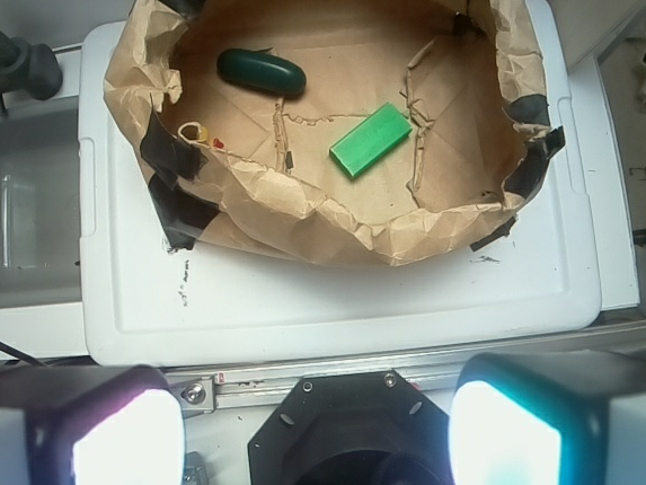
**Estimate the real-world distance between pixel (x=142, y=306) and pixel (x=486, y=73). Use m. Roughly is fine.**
~0.33 meters

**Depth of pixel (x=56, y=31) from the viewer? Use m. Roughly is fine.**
~0.31 meters

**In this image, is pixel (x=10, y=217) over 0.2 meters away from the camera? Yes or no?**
yes

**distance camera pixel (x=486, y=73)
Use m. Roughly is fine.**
~0.30 meters

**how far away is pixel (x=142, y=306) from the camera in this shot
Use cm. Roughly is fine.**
~28 centimeters

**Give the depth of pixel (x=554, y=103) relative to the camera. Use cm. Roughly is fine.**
~32 centimeters

